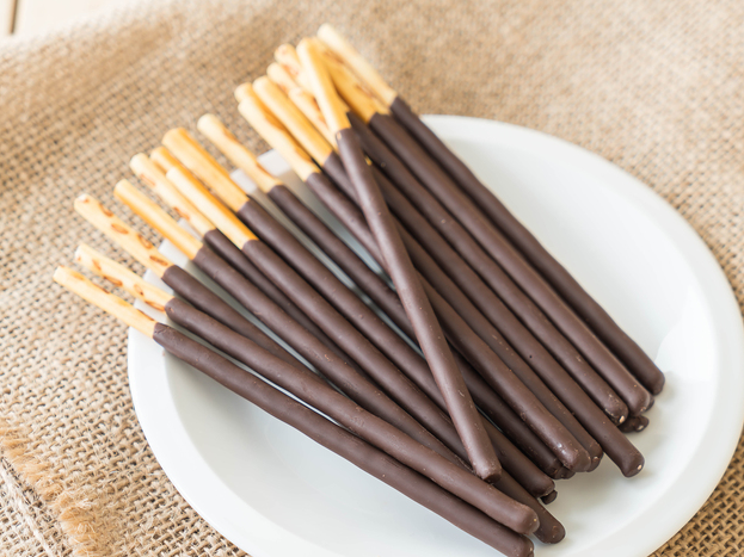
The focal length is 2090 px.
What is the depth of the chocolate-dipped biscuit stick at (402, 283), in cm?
52.9
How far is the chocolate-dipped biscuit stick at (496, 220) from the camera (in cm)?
54.8
